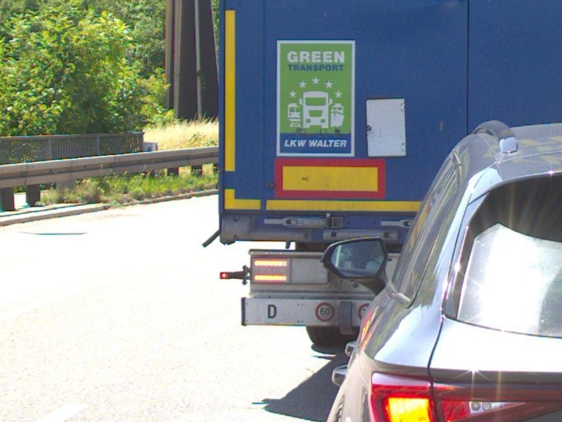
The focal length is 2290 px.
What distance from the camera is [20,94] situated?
142ft

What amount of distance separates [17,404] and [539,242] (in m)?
7.47

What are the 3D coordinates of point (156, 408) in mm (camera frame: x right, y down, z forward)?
(-624, 983, 11564)

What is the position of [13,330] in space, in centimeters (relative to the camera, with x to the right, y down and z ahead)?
(-182, 80, 1574)

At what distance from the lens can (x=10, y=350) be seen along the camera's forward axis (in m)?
14.5

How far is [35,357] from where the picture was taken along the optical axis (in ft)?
46.4

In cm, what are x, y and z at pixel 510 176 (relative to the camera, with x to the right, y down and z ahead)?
(50, -7, 499)

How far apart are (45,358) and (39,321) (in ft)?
8.40

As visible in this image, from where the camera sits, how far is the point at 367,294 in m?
7.13

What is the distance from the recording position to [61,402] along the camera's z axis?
11.8 metres

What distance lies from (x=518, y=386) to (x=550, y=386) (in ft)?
0.42

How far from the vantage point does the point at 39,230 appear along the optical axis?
2823 centimetres

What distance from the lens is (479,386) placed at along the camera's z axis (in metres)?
4.26

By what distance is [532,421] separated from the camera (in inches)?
166

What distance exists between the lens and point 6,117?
4322 cm
